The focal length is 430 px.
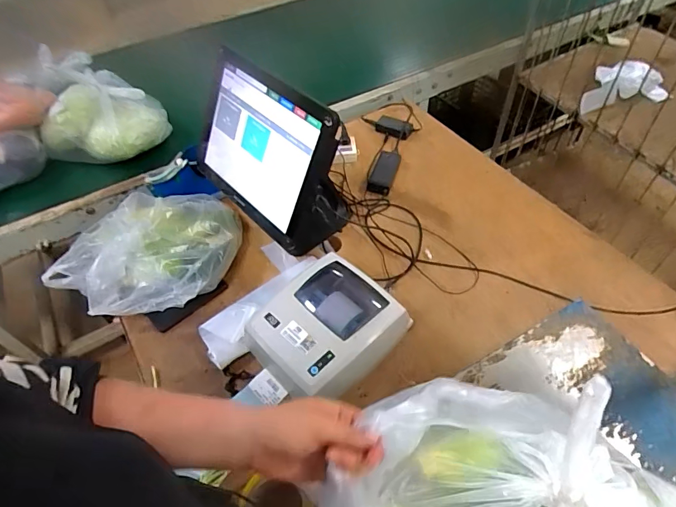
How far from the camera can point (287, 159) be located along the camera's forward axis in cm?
83.8

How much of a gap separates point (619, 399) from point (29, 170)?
140.4cm

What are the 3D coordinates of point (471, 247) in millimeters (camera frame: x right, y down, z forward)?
(306, -15, 989)

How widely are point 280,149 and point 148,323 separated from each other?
0.43 metres

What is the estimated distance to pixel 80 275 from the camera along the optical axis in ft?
2.84

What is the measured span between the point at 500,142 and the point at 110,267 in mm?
1708

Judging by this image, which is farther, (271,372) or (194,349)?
(194,349)

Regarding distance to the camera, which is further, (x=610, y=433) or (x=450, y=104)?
(x=450, y=104)

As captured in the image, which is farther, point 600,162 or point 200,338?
point 600,162

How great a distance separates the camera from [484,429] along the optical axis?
0.47 metres

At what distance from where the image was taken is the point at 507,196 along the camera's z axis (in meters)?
1.02

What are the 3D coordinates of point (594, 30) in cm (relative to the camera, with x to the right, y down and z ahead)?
(96.1, -83.4, 161.7)

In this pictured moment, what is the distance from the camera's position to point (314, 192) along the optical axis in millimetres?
770

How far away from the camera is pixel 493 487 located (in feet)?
1.49

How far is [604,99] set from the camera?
54.41 inches

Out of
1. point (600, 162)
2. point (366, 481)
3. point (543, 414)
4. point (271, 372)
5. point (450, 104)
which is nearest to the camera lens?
point (366, 481)

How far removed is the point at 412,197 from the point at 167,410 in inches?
30.68

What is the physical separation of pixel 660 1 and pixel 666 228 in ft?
3.04

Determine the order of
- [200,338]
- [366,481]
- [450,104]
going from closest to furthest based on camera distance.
[366,481] < [200,338] < [450,104]

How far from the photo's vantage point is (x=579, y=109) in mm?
1435

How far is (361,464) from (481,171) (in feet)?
2.80

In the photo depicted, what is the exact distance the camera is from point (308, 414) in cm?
41.6

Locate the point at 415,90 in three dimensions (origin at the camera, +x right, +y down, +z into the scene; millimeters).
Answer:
(250, -529, 1397)
